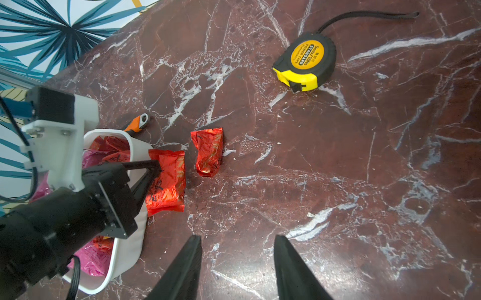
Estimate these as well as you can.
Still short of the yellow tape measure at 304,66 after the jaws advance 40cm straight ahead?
no
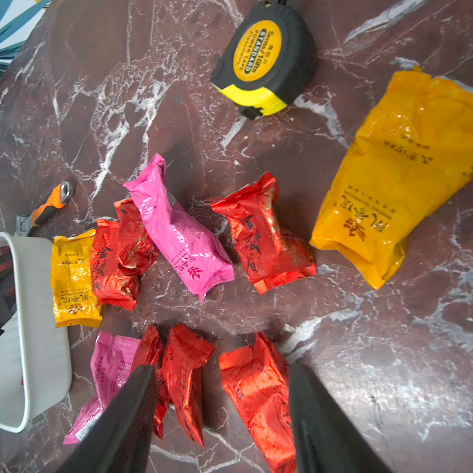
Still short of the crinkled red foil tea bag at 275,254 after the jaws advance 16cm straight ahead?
no
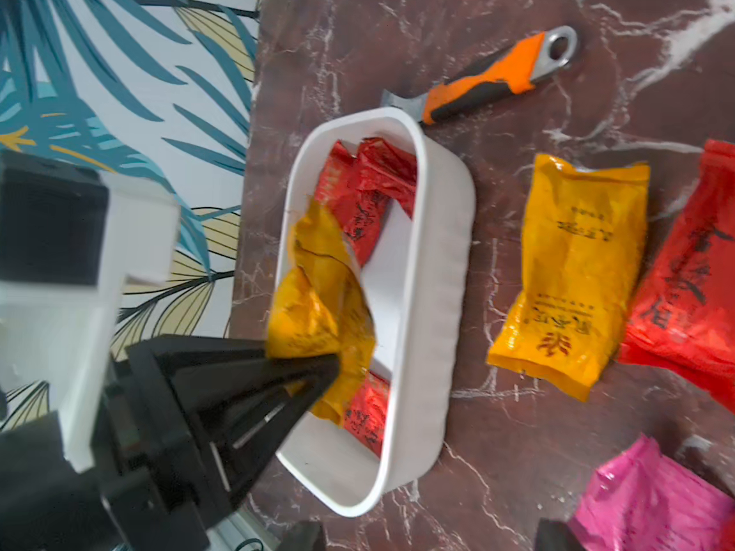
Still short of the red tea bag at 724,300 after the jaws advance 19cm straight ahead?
no
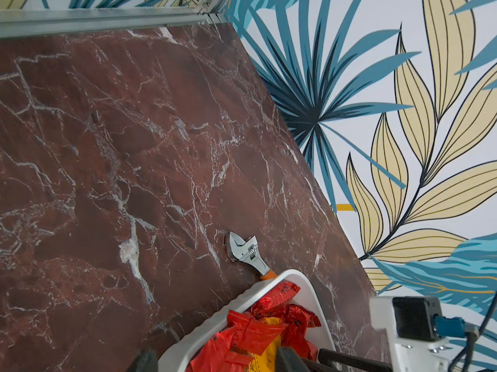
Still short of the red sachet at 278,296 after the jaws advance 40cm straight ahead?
no
